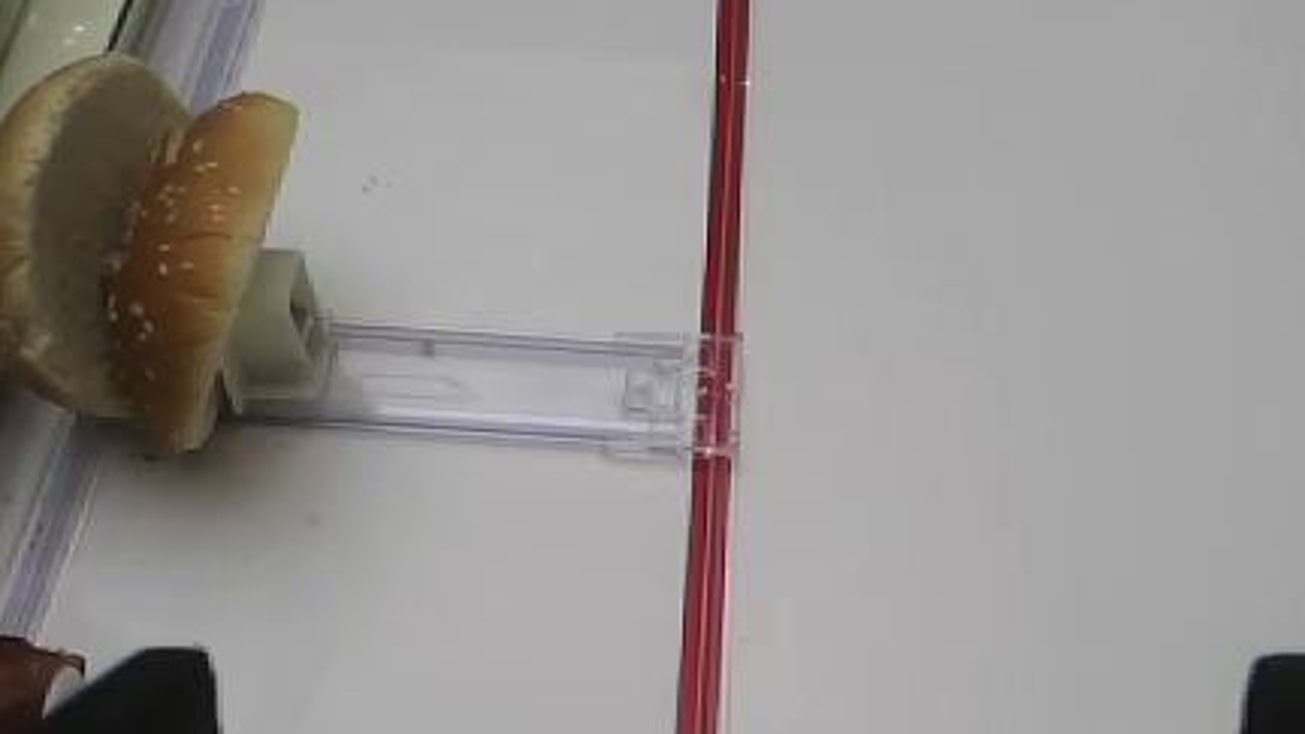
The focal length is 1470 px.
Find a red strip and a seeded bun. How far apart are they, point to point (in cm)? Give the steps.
Red strip: pixel (702, 669), depth ≈ 36.3 cm
Seeded bun: pixel (197, 225), depth ≈ 32.9 cm
Difference in the image plane ≈ 15.4 cm
Depth difference = 36.3 − 32.9 = 3.4 cm
Distance = √(difference in the image plane² + depth difference²) = √(15.4² + 3.4²) = 15.8 cm
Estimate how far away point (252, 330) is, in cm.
36.9
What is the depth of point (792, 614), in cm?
37.4
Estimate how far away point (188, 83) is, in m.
0.467
